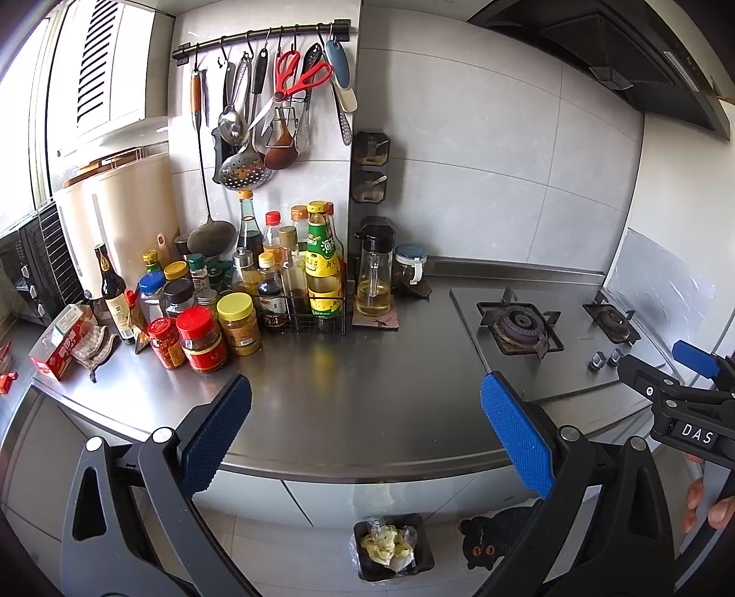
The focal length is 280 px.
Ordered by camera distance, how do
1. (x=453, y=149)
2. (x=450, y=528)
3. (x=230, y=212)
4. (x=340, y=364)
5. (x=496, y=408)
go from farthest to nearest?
(x=450, y=528), (x=453, y=149), (x=230, y=212), (x=340, y=364), (x=496, y=408)

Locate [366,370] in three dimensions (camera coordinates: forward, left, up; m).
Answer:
(0.521, 0.002, -0.141)

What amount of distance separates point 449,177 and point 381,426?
634mm

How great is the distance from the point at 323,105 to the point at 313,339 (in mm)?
493

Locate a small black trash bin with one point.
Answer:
(393, 546)

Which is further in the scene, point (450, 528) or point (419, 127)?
point (450, 528)

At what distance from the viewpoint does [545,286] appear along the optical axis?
0.836 metres

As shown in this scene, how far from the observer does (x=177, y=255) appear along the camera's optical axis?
0.586 meters

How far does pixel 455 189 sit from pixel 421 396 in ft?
1.810

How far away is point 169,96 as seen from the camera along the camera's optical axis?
412mm

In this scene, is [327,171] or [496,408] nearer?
[496,408]

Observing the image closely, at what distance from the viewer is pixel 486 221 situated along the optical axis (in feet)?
2.541

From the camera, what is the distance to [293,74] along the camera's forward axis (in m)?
0.407

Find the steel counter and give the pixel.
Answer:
(348, 381)

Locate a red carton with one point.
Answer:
(62, 345)

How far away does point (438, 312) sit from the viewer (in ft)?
2.259

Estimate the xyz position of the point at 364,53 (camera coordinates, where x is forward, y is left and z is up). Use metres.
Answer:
(0.503, 0.006, 0.592)

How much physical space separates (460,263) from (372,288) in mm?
357

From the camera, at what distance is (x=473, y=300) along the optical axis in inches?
28.72

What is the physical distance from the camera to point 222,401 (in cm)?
8.7
